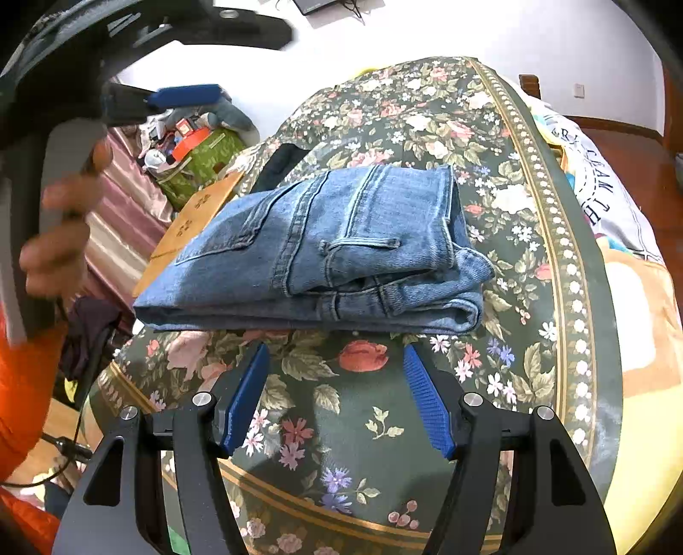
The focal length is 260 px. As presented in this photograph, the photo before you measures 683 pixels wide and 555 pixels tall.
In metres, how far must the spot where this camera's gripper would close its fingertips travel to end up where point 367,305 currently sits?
0.031

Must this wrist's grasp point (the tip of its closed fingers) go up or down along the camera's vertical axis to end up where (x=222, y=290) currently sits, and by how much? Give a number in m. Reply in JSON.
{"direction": "up", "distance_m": 0.032}

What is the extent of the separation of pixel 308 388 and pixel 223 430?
7.4 centimetres

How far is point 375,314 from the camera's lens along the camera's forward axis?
0.455 feet

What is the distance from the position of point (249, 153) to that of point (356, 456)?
1201 millimetres

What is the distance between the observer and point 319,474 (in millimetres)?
98

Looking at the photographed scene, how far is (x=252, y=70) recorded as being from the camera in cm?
116.8

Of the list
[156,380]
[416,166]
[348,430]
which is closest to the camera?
[348,430]

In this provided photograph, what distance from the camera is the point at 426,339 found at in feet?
0.503

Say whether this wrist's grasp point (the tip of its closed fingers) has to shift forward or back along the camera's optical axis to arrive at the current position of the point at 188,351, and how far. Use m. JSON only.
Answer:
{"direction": "forward", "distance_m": 0.049}

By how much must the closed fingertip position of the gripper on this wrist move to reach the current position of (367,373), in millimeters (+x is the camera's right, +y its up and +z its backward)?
(17, -13, -9)

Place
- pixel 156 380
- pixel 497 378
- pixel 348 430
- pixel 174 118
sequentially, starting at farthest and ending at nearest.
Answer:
1. pixel 174 118
2. pixel 156 380
3. pixel 497 378
4. pixel 348 430

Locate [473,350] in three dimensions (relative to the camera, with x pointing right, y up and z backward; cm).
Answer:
(8.9, -4.3, -14.9)

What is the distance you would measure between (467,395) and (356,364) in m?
0.077

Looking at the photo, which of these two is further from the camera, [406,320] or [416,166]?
[416,166]

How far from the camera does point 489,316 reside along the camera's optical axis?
0.172m

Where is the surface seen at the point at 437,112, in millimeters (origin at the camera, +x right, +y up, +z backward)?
(190, 314, -385)

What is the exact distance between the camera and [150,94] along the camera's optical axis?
11.2 cm

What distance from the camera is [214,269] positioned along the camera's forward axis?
0.513ft

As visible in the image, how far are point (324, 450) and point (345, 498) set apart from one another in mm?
27

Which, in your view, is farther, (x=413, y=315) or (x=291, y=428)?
(x=413, y=315)

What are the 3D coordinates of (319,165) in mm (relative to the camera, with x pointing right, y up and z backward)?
(-23, 188, -391)

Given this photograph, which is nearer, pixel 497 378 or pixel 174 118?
pixel 497 378

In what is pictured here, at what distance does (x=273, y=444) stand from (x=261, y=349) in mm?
53

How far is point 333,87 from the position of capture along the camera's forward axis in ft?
2.308

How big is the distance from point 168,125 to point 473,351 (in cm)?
203.2

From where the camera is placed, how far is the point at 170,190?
5.149ft
